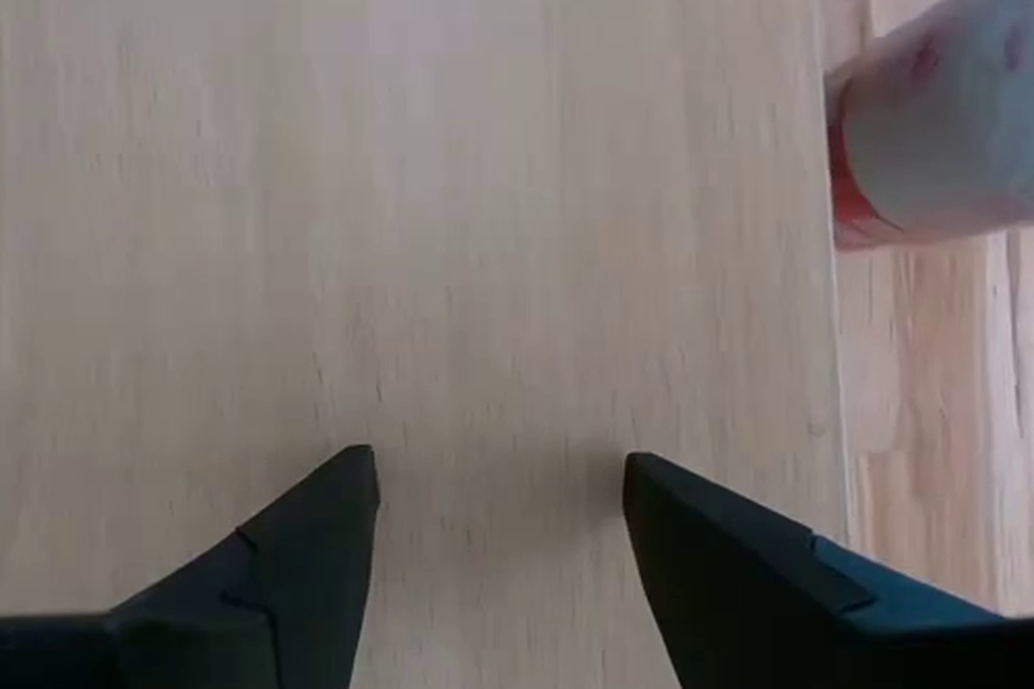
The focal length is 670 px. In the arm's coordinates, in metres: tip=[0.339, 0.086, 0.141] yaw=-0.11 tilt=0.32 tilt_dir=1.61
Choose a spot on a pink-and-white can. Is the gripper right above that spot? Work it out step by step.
Pink-and-white can: at (966, 100)
Spot straight below the gripper: (518, 469)
Offset right in the picture: about 0.107 m
Offset up in the picture: about 0.077 m
Picture right, in the arm's axes = (cos(yaw), sin(yaw)) = (cos(-0.11), sin(-0.11)) = (0.994, -0.110)
Picture up, in the arm's axes = (-sin(yaw), cos(yaw)) = (0.110, 0.994)
Move = offset right * picture right + offset up * picture up = 0.107 * (0.994, -0.110) + 0.077 * (0.110, 0.994) = (0.115, 0.065) m
New position = tip + move = (0.339, 0.086) + (0.115, 0.065) = (0.454, 0.151) m
Length of the move = sqrt(0.115^2 + 0.065^2) = 0.132 m
Lined up (within 0.02 m)? 0.132 >= 0.02, so no
